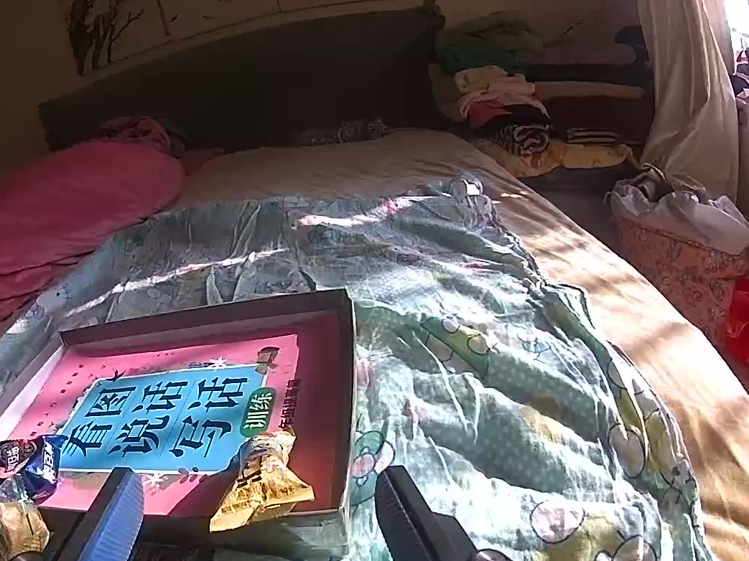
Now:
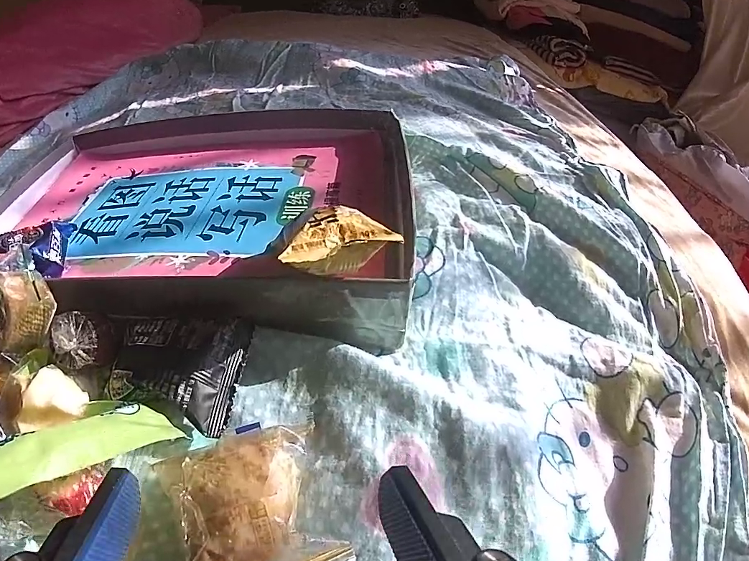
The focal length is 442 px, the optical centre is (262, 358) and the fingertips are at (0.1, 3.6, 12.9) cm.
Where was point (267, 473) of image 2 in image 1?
out of view
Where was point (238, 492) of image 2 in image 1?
out of view
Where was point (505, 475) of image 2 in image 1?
out of view
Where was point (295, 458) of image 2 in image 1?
out of view
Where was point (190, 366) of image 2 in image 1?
out of view
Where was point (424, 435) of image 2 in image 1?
out of view
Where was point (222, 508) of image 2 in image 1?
out of view
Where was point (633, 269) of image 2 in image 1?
[591, 411]
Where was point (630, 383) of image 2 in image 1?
[579, 545]
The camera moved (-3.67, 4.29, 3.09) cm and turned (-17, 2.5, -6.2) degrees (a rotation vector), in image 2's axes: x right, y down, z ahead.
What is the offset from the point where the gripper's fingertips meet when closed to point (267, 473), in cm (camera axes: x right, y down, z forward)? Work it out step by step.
Same point in image 1: out of view, so can't triangulate
Estimated depth: about 13.9 cm
Right of the camera = (x - centre x) * depth / focal length = (267 - 262) * 13.9 / 442 = 0.2 cm
Down from the camera = (y - centre y) * depth / focal length = (473 - 358) * 13.9 / 442 = 3.6 cm
Offset = (right, down, depth) - fingertips = (0.2, 3.6, 13.9) - (0.1, 3.6, 12.9) = (0.1, 0.0, 1.0) cm
If I closed now, would that point be between the fingertips? maybe
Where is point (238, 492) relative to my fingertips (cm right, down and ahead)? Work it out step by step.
Same point in image 1: out of view, so can't triangulate
Estimated depth: about 13.4 cm
Right of the camera = (x - centre x) * depth / focal length = (238 - 262) * 13.4 / 442 = -0.7 cm
Down from the camera = (y - centre y) * depth / focal length = (492 - 358) * 13.4 / 442 = 4.1 cm
Offset = (right, down, depth) - fingertips = (-0.7, 4.1, 13.4) - (0.1, 3.6, 12.9) = (-0.8, 0.5, 0.5) cm
If I closed now, would that point be between the fingertips? yes
